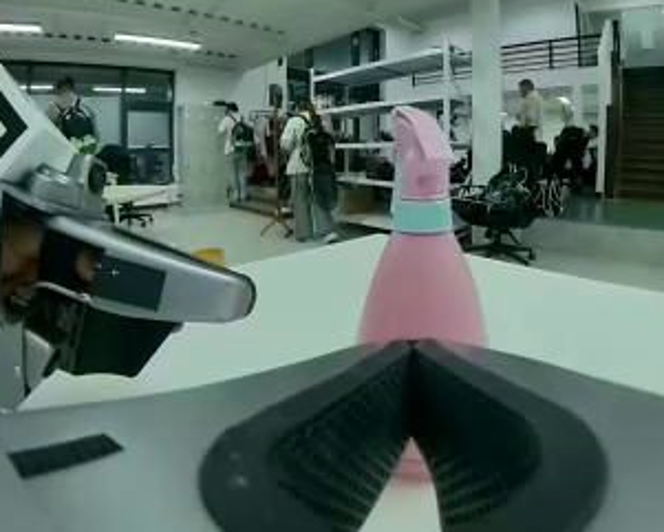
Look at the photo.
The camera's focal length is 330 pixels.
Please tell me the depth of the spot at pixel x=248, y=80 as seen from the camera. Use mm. Roughly 5018 mm from the viewpoint.
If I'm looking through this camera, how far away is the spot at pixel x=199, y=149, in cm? The spot at pixel x=199, y=149 sits about 513.2 cm away.
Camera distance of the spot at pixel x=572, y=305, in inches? Roughly 13.1 in from the viewpoint.
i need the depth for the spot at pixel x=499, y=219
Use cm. Depth: 225.3 cm.
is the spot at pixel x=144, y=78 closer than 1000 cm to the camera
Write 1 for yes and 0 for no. 1
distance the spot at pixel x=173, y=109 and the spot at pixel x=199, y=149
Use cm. About 78.4 cm, straight-line.
